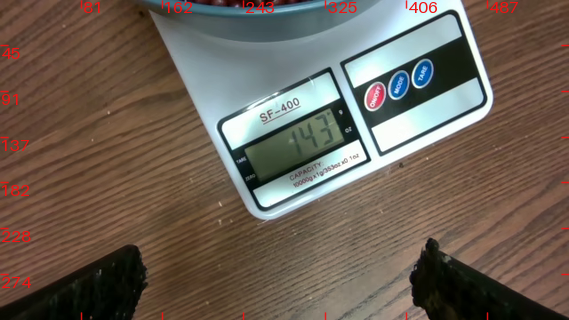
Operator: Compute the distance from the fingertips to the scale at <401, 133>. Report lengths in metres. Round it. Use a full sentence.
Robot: Right now, the scale at <401, 133> is 0.10 m from the gripper tips.
